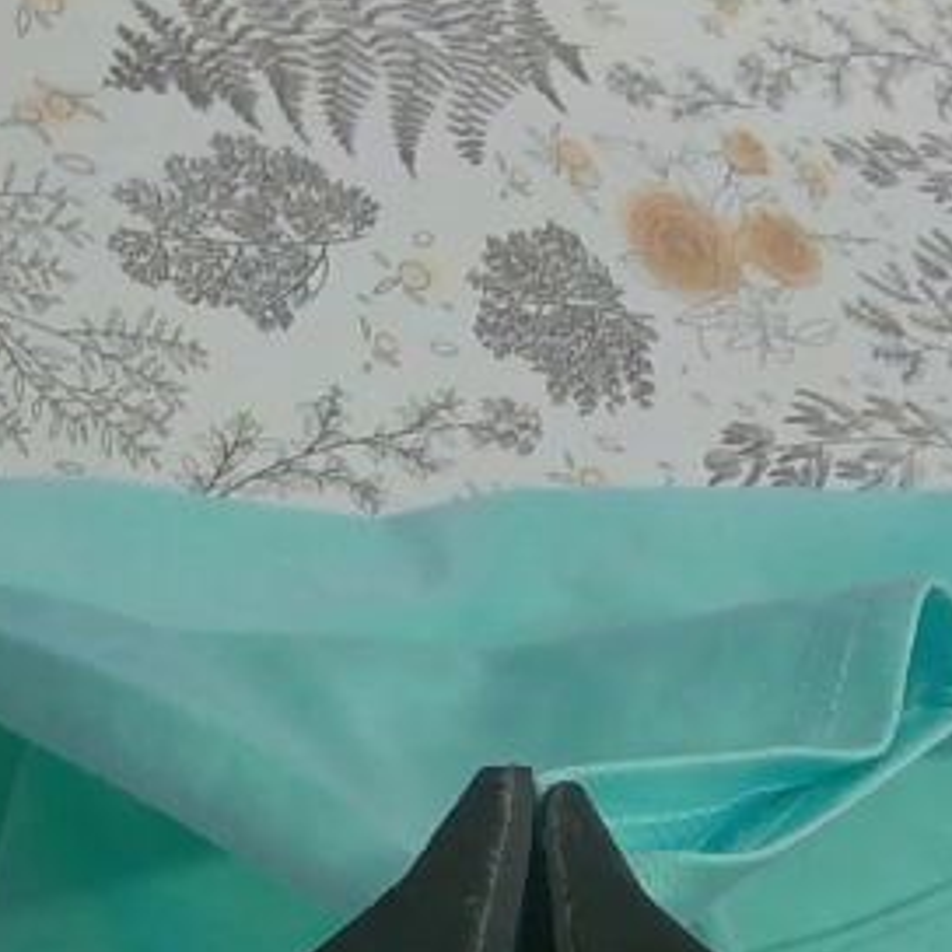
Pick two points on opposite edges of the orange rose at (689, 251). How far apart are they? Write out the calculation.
Real size ≈ 4.1 cm
Endpoints: (637, 199), (731, 293)
Size in the image = sqrt((731 - 637)^2 + (293 - 199)^2) = 133 px
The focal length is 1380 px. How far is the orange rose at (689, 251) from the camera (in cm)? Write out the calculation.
Depth = focal length * real size / size in the image = 1380 * 4.1 / 133 = 42.5 cm
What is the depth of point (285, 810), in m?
0.23
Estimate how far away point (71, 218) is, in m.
0.32
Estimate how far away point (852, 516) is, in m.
0.40
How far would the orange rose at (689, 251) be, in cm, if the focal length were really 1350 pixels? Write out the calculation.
Depth = focal length * real size / size in the image = 1350 * 4.1 / 133 = 41.6 cm
